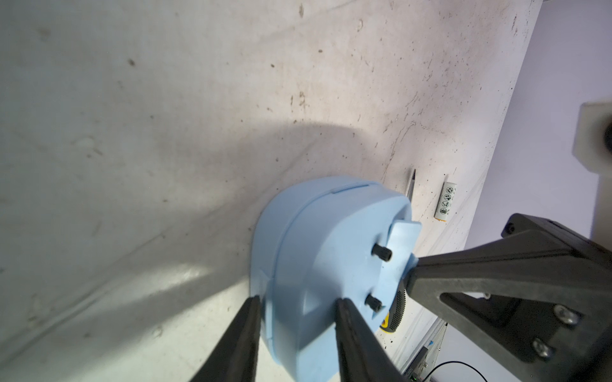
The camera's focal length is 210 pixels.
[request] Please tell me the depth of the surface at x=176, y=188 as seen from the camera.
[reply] 7.6 cm
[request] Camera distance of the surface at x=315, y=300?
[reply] 8.2 cm
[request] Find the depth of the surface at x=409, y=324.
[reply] 35.2 cm
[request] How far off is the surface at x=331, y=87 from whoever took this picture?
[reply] 11.1 cm
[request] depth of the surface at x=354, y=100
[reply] 12.5 cm
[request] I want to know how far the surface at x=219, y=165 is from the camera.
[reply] 8.4 cm
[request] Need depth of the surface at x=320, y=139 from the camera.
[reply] 11.5 cm
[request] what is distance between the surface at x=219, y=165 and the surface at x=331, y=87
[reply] 6.8 cm
